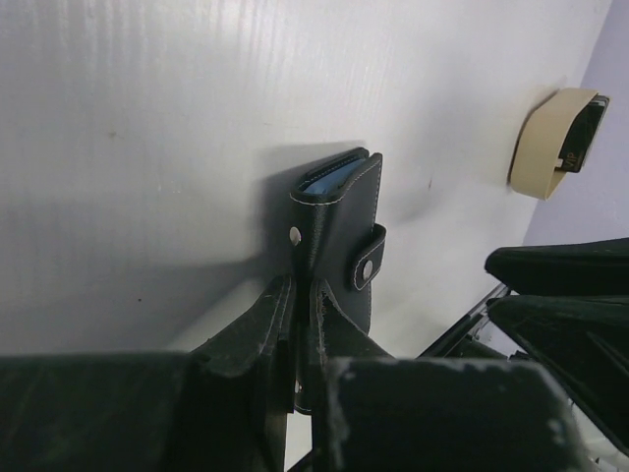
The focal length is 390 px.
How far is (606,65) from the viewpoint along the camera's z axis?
63.8 cm

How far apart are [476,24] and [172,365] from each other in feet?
0.908

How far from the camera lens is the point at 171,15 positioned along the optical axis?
9.9cm

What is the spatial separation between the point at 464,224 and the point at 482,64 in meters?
0.152

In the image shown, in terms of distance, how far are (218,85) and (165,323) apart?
79 millimetres

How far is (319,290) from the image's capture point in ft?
0.401

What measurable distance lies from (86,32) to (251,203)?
7.1 centimetres

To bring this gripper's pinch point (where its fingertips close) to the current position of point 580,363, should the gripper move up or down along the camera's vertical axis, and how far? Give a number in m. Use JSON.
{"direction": "down", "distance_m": 0.038}

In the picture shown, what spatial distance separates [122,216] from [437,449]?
10.1 cm

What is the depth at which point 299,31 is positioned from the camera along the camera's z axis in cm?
13.3

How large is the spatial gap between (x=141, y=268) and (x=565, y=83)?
0.605 m

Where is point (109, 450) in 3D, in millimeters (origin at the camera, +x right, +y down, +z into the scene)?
(-16, 17, 30)

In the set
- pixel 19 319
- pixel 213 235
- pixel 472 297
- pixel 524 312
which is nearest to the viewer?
pixel 19 319

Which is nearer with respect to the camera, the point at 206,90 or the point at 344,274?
the point at 206,90

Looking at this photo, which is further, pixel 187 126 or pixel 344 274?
pixel 344 274

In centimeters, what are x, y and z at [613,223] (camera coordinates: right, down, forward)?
(52.2, -1.9, 66.0)

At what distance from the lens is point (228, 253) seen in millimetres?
142

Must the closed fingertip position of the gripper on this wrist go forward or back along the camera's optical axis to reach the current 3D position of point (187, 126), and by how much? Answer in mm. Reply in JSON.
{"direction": "back", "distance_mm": 38}

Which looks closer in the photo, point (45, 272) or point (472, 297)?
point (45, 272)

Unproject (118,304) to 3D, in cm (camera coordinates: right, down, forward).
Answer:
(-5.8, 2.1, 11.4)

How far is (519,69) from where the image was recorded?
0.339 m

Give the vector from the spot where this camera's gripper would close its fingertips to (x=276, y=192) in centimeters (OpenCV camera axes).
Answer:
(-1.0, -3.3, 0.2)

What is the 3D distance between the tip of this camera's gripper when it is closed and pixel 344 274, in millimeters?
26

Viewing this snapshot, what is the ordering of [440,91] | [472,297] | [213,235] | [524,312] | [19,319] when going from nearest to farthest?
1. [19,319]
2. [213,235]
3. [524,312]
4. [440,91]
5. [472,297]

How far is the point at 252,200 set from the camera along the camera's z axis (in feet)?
0.468

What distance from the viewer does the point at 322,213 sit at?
0.137 metres

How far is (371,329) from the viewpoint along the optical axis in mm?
280
